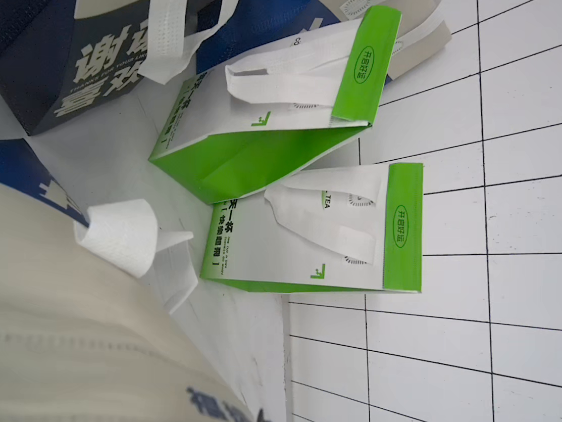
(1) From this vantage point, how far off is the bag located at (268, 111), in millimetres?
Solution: around 295 mm
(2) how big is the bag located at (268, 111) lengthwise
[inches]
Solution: around 10.5 in
